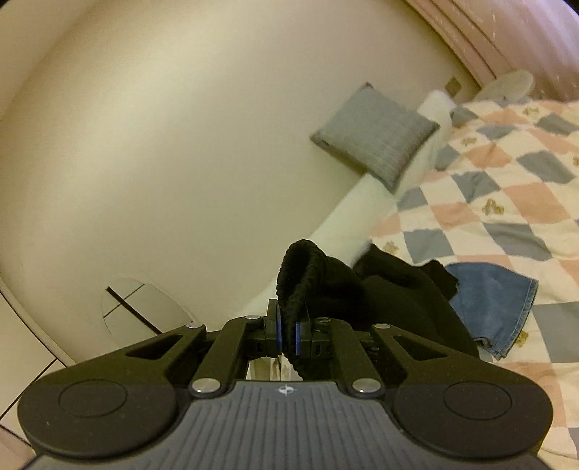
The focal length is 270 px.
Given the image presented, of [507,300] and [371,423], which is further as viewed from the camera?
[507,300]

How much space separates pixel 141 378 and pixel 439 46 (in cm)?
192.6

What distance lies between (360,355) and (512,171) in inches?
32.17

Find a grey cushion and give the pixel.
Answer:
(376, 133)

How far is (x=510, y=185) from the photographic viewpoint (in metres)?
0.544

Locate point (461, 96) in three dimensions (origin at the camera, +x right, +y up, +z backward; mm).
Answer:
(1062, 899, -1217)

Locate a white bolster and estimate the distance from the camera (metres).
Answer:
(361, 213), 1.008 metres

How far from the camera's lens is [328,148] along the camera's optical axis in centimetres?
112.7

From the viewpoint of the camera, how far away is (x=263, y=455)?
0.122 ft

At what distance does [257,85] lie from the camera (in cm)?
103.9

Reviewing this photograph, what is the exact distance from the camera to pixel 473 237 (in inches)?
22.72

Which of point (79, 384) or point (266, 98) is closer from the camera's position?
point (79, 384)

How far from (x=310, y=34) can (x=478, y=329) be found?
1.371 meters

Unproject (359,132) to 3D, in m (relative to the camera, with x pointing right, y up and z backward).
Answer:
(0.290, 0.447, -0.999)

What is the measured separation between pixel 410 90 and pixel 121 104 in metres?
1.418

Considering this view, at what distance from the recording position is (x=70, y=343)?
1.006 meters

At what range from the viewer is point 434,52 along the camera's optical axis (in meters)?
1.143

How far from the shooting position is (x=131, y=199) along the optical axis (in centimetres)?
100.6

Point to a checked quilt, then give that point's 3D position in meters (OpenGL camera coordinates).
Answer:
(506, 187), at (0.602, 0.155, -0.553)

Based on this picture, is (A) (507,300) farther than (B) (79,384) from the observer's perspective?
Yes
